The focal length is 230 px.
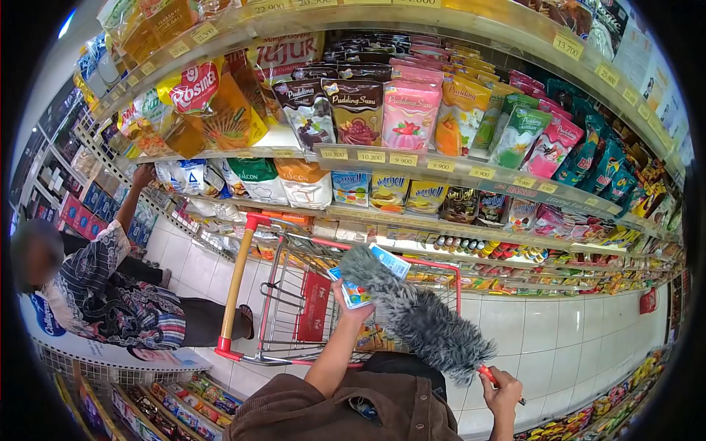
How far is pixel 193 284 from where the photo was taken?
5.206 feet

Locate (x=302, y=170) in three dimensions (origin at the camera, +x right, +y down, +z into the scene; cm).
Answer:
(-12.9, -11.1, 52.9)

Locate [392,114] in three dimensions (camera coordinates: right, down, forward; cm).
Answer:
(5.9, -16.4, 33.3)

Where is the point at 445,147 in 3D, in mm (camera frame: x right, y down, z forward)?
(177, -137, 410)

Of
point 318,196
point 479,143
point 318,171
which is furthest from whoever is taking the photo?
point 318,196

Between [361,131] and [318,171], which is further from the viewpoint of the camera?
[318,171]

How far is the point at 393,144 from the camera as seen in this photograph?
15.15 inches

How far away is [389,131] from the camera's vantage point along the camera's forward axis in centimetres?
36.6

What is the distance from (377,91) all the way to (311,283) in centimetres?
65.9

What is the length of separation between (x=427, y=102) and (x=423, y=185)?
287 mm

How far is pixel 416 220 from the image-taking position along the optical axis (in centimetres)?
62.5

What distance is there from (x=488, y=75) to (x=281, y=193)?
593 millimetres

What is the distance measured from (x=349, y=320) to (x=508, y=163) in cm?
48.6

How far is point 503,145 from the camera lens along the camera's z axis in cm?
34.0

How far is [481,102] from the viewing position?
0.966ft

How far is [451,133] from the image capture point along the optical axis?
14.82 inches

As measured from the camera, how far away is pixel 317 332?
757 millimetres

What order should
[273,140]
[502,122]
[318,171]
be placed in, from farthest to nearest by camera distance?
1. [318,171]
2. [273,140]
3. [502,122]

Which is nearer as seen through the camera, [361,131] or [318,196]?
[361,131]

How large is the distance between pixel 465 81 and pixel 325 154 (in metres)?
0.29

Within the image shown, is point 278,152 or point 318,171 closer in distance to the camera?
point 278,152

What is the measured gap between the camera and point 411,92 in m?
0.29

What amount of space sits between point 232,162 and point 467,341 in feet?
2.37
